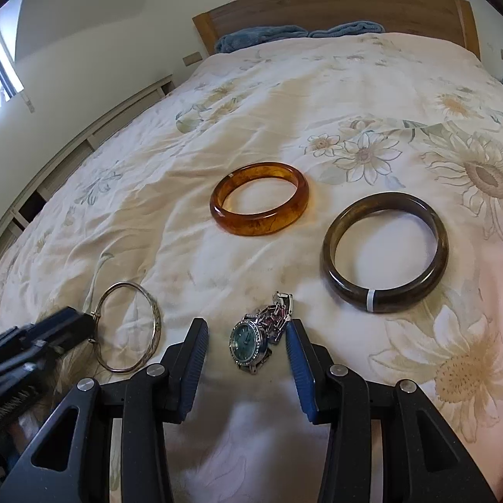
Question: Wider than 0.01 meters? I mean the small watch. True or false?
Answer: True.

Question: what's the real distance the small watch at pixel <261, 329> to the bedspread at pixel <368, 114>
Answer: Approximately 0.25 meters.

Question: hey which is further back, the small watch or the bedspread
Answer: The bedspread.

